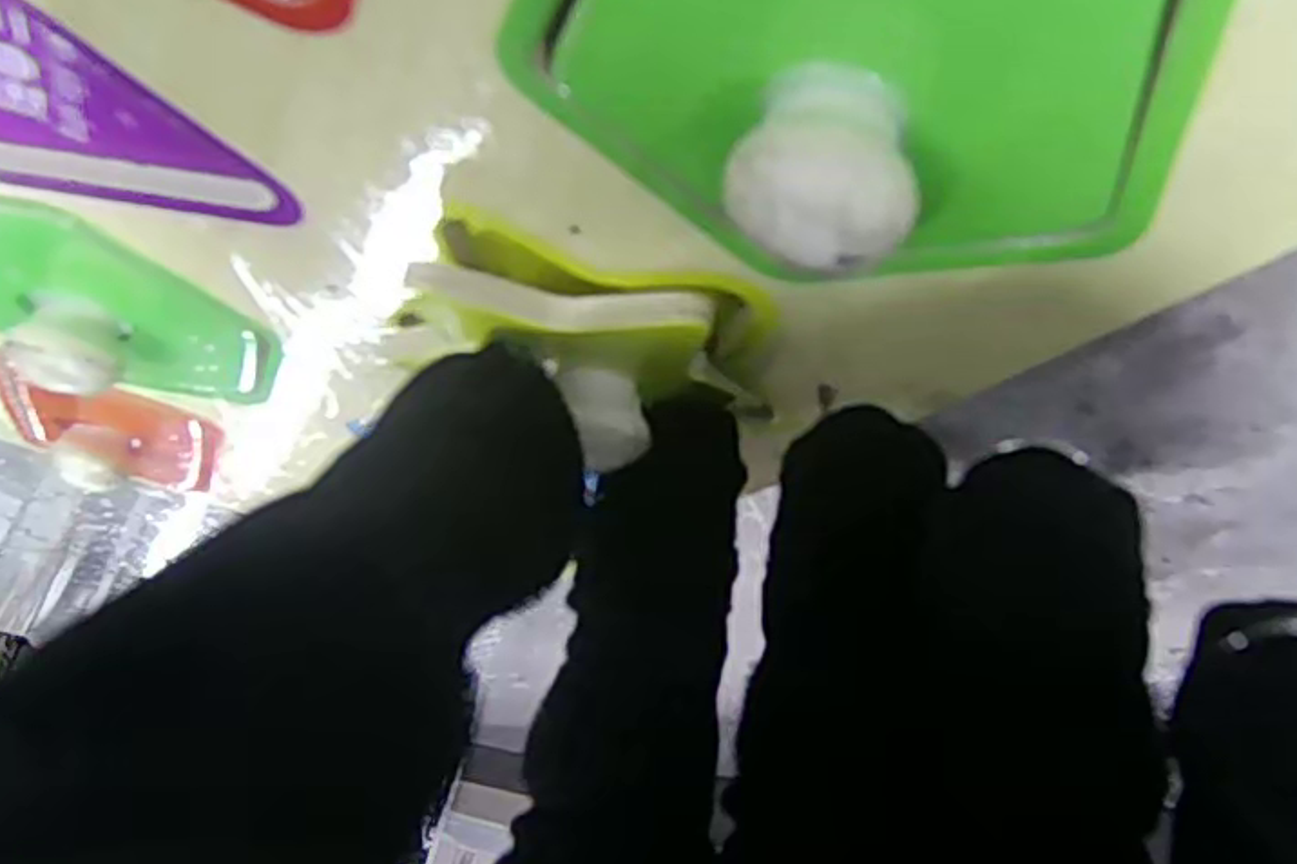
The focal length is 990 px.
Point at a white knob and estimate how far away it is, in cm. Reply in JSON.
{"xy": [821, 169], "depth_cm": 6.7}
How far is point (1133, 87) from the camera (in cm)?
6.7
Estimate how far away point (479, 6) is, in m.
0.07
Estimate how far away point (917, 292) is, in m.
0.10
